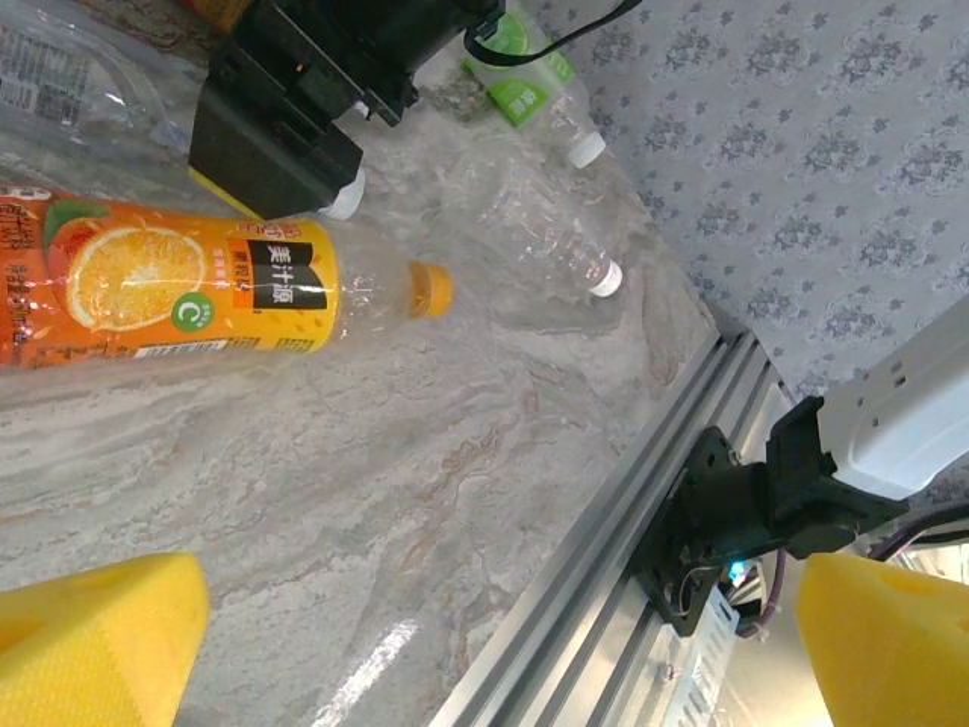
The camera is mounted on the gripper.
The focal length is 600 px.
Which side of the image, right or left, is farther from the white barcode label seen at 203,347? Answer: Right
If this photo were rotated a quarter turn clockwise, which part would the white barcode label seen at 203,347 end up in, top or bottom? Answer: Top
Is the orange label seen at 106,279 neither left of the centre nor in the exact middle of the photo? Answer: No
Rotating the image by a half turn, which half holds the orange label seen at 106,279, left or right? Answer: Right
